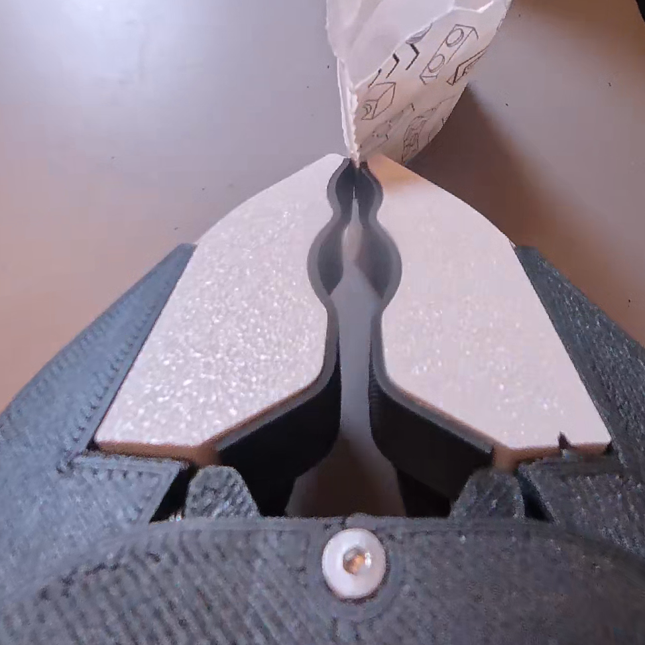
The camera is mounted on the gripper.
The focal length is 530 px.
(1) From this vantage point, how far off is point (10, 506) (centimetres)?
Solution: 6.6 centimetres
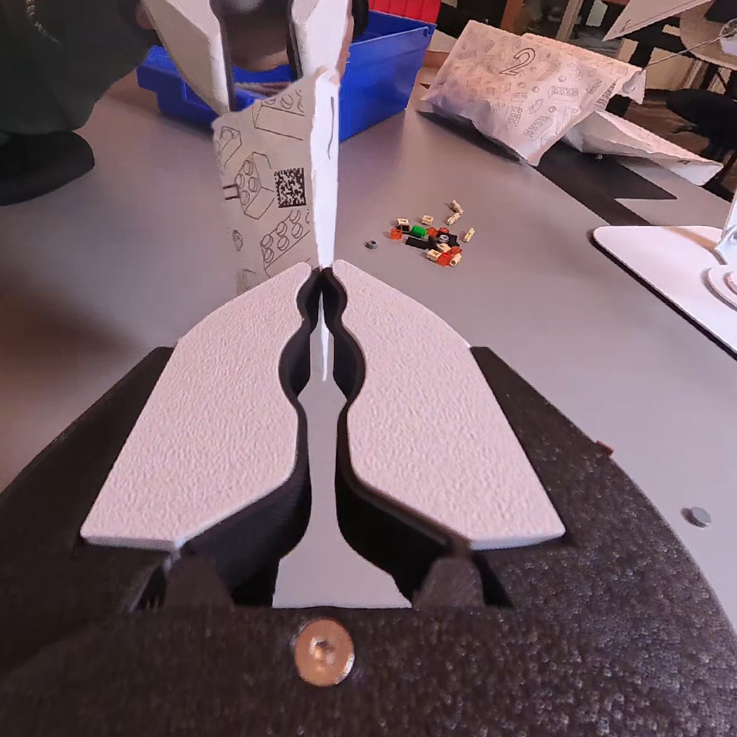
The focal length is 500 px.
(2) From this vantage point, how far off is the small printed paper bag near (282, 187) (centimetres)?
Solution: 13.8 centimetres
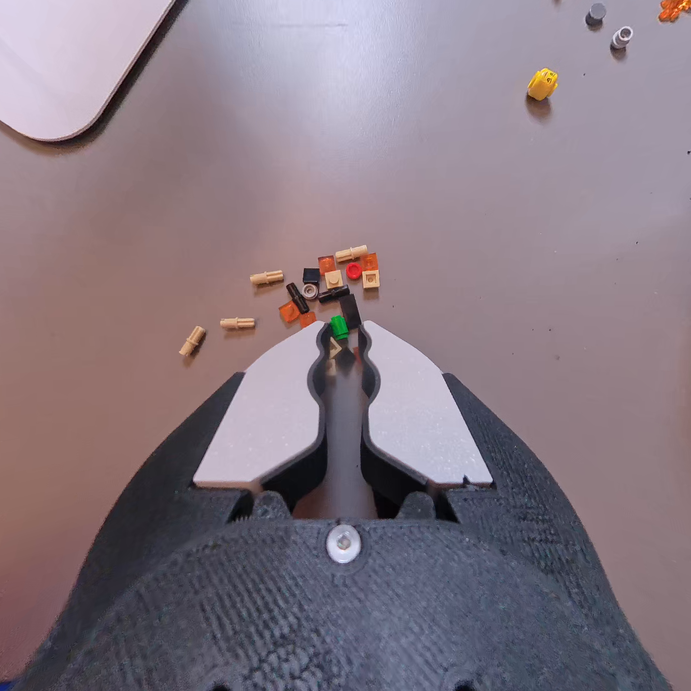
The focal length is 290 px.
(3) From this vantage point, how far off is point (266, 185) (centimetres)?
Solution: 14.7 centimetres
